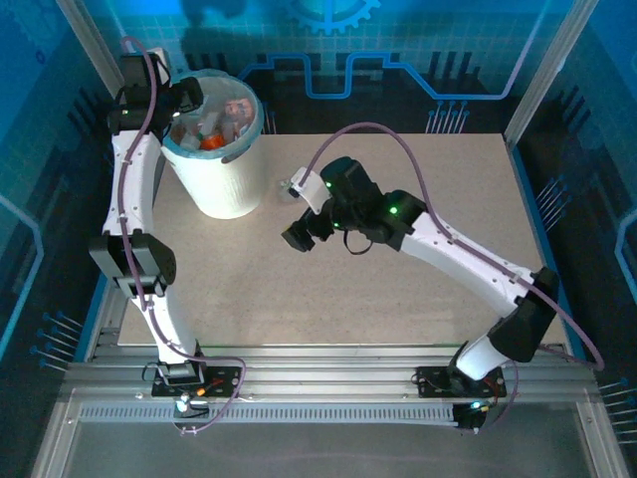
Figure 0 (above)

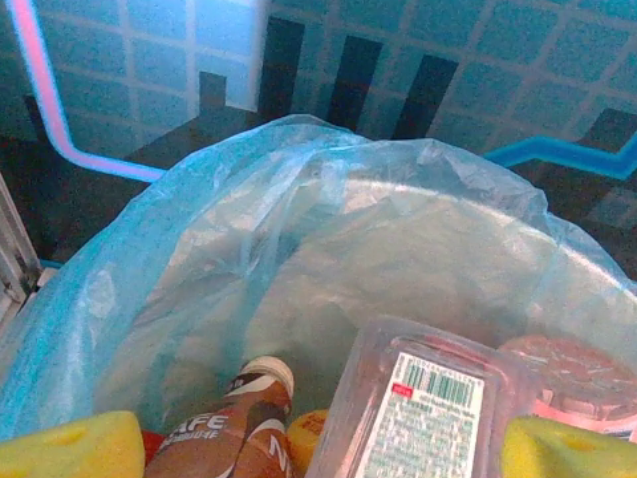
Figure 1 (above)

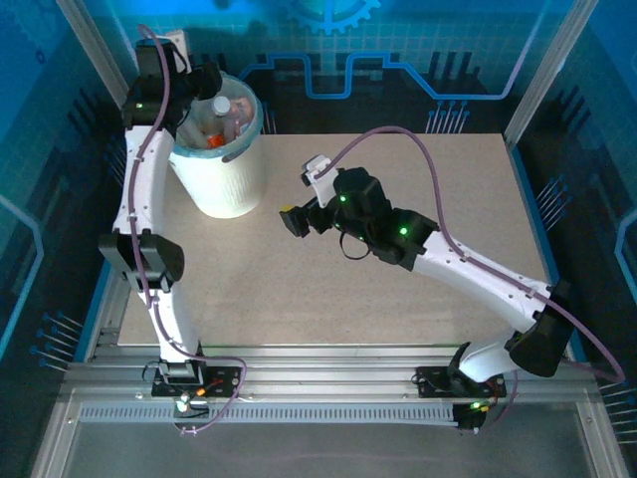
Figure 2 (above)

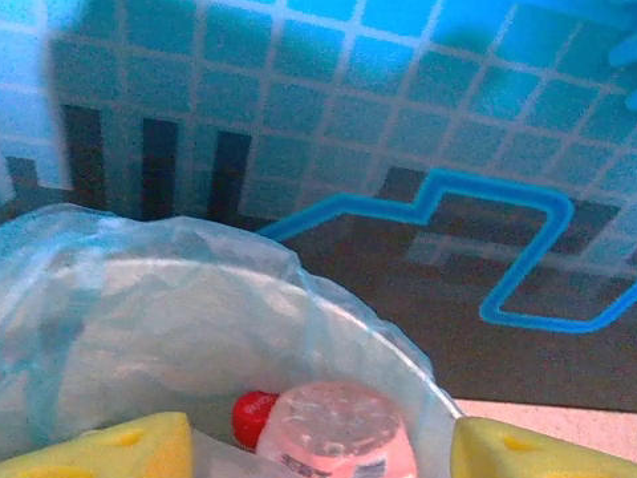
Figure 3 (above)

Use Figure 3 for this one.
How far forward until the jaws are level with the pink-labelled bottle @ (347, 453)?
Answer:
Looks like 7.5 cm.
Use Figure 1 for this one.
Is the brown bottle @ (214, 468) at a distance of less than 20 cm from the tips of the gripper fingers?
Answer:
yes
